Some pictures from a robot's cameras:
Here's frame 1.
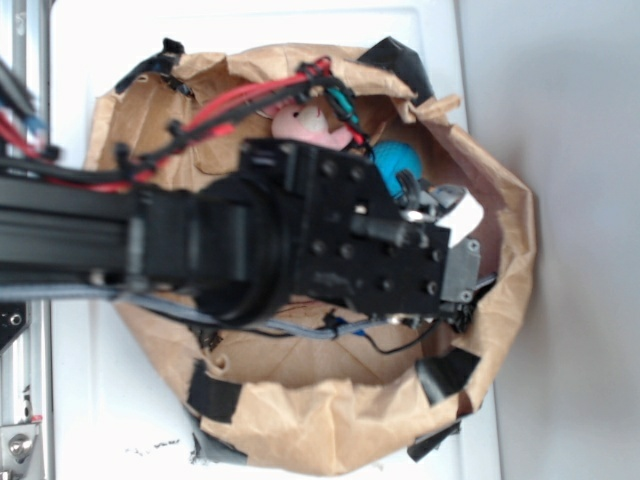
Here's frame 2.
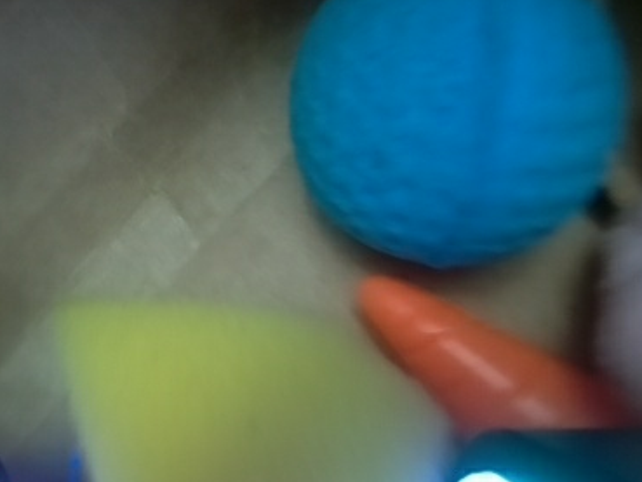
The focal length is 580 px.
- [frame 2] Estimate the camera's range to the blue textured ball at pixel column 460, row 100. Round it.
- Depth: 0.06 meters.
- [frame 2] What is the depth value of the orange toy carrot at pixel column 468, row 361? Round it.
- About 0.08 meters from the camera.
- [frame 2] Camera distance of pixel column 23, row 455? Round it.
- About 0.07 meters.
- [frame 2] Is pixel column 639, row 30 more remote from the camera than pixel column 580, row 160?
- yes
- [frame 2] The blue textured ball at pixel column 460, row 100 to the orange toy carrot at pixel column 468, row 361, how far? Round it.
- It comes to 0.03 meters.
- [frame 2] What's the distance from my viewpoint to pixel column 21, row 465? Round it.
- Maybe 0.07 meters.
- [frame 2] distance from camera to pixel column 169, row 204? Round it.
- 0.08 meters from the camera.
